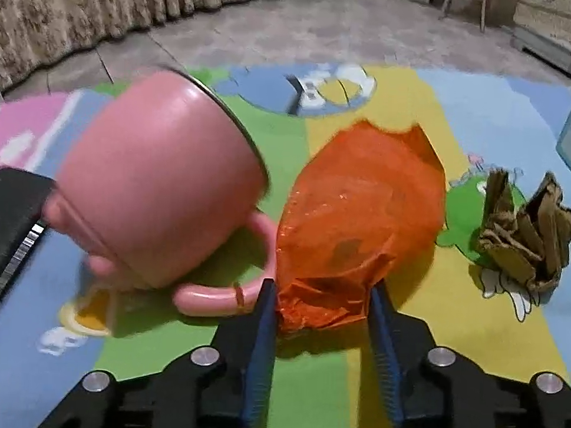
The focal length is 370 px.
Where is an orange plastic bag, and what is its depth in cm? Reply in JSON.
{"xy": [362, 211], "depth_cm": 12.8}
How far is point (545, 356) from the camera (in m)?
0.122
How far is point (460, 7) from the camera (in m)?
2.128
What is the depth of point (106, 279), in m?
0.116
